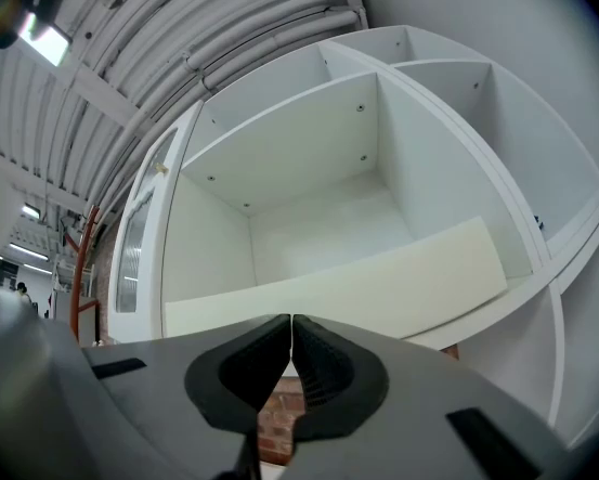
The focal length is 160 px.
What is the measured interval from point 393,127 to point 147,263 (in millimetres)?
444

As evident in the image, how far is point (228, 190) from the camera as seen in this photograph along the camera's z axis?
1.163ft

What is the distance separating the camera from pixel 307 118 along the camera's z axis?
0.784 feet

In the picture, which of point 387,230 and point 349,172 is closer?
point 387,230

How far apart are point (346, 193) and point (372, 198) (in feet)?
0.214

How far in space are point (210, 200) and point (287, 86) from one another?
0.422 m

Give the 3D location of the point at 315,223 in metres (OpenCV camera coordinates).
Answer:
(0.040, -0.040, 0.401)

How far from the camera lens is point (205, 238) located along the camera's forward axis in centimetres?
29.0

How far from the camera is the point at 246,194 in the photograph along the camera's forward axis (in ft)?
1.257

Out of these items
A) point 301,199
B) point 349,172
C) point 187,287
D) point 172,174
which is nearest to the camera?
point 187,287

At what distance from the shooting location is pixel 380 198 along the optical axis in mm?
362

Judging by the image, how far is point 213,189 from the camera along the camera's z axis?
13.28 inches

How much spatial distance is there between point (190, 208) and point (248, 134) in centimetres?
17.4

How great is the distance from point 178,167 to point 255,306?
321mm

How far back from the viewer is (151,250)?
193mm

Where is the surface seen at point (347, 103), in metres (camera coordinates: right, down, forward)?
(0.082, -0.227, 0.221)

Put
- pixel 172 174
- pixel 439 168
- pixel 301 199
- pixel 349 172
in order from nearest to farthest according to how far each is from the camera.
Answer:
1. pixel 439 168
2. pixel 172 174
3. pixel 349 172
4. pixel 301 199

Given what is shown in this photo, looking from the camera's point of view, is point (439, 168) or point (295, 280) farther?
point (439, 168)

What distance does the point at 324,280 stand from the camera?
0.111 meters

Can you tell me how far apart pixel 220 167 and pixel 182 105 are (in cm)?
105.6

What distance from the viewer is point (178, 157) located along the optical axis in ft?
0.881

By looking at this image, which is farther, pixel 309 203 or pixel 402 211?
pixel 309 203

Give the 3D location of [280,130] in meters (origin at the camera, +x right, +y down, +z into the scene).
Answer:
(-0.033, -0.190, 0.251)
